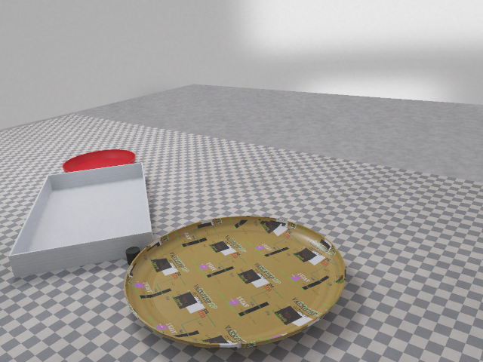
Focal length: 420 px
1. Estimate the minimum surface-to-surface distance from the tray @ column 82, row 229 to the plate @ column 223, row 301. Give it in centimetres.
0.6 centimetres
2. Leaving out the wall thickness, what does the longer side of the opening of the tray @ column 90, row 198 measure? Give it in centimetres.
28.8 centimetres
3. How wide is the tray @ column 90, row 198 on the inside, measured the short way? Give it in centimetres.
16.8 centimetres
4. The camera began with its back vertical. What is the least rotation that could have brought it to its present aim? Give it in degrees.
22°
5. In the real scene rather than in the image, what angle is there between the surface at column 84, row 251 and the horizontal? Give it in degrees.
90°
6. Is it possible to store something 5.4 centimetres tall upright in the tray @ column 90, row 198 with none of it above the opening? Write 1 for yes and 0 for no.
0
